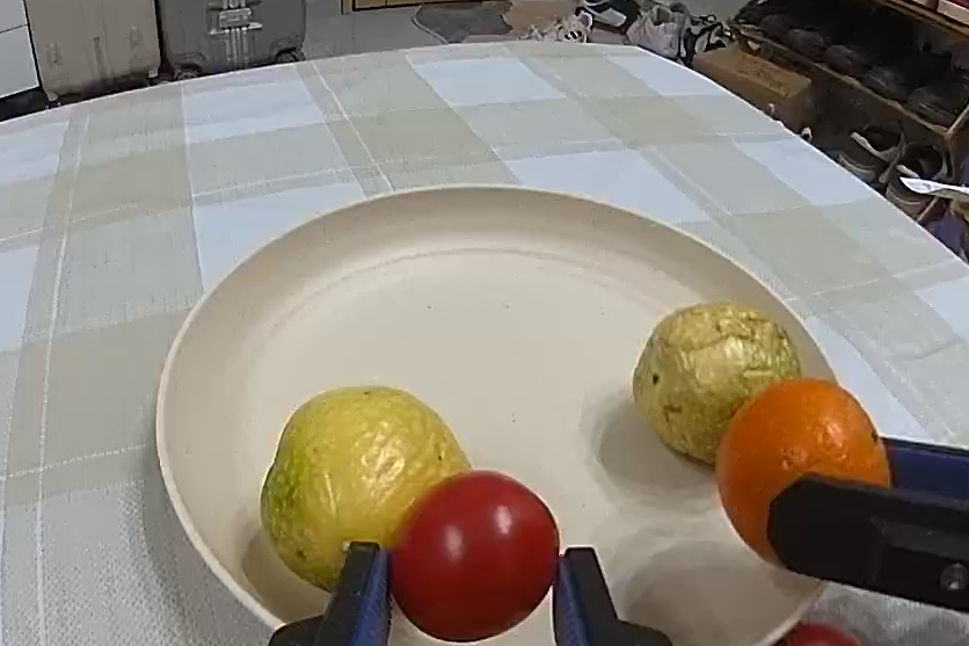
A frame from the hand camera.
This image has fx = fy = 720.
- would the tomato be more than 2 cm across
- yes
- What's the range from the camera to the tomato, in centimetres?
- 11.2 cm
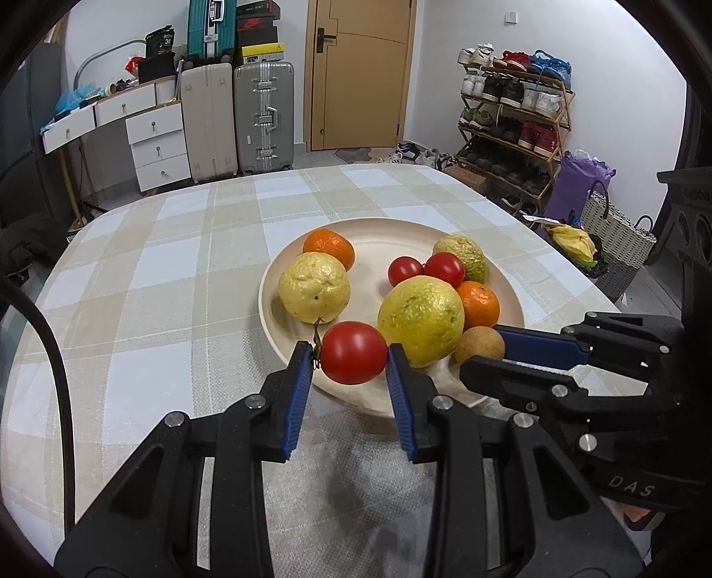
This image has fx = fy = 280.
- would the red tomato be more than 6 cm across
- no
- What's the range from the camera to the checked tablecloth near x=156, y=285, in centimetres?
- 20.9 cm
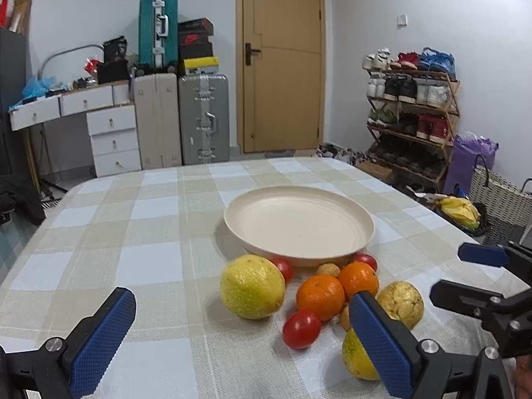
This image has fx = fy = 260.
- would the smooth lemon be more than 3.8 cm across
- yes
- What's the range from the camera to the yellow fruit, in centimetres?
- 13.9 cm
